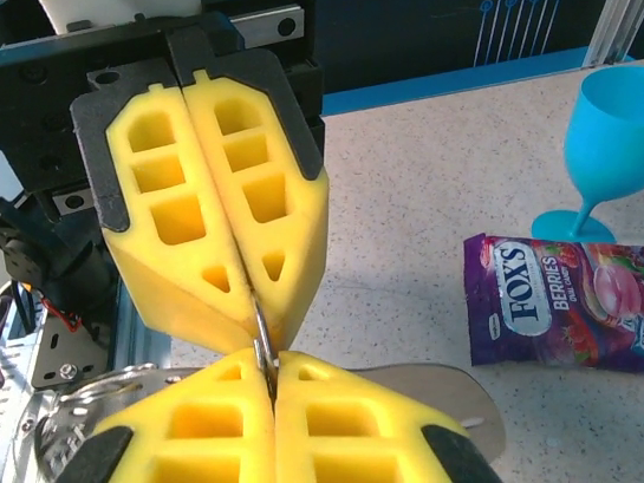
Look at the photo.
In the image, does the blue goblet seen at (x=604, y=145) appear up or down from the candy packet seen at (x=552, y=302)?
up
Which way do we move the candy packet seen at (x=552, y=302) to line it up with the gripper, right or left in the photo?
left
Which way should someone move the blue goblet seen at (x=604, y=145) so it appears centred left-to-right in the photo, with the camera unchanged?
left
